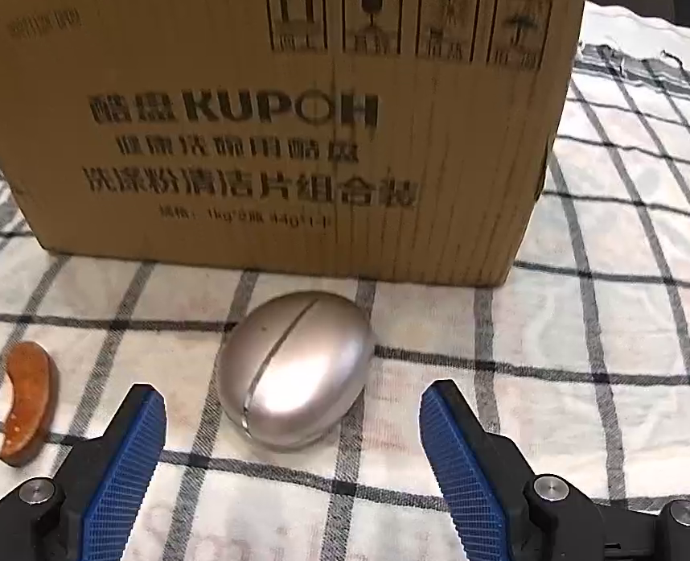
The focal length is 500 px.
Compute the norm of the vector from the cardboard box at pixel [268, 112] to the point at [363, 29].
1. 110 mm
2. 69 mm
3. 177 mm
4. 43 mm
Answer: 4. 43 mm
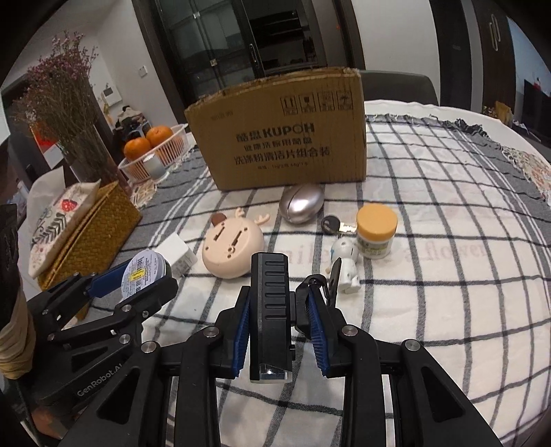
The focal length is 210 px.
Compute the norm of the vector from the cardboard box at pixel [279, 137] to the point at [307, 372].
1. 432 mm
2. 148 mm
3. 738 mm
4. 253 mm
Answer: 4. 253 mm
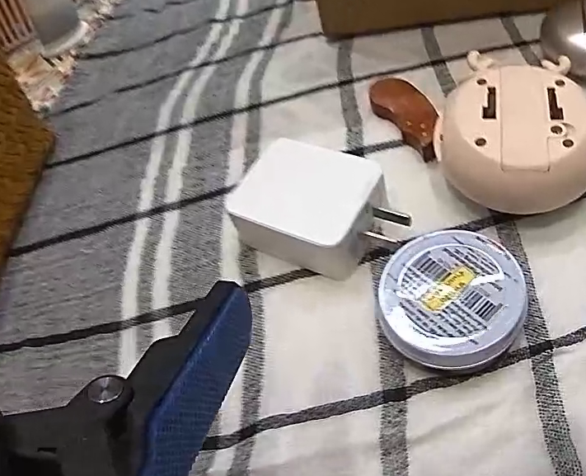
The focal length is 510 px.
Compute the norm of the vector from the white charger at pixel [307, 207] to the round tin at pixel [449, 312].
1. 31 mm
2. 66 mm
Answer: 2. 66 mm
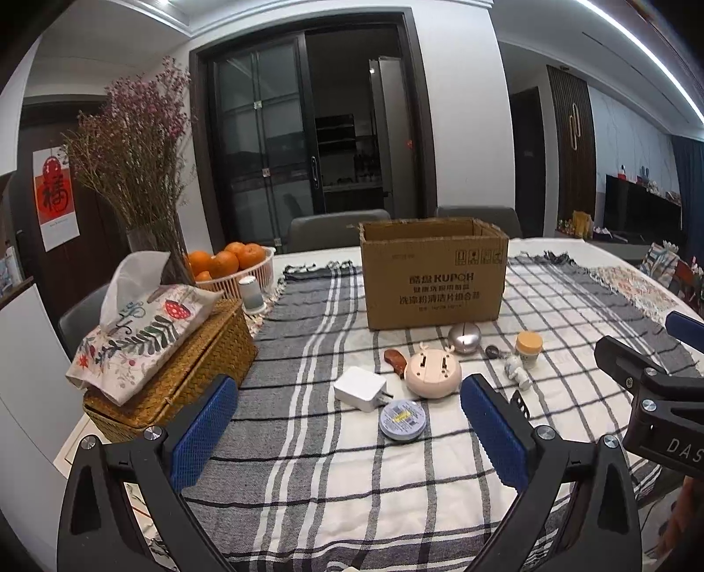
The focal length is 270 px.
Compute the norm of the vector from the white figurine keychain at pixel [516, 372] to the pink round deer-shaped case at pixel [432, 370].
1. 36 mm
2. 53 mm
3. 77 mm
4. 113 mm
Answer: 4. 113 mm
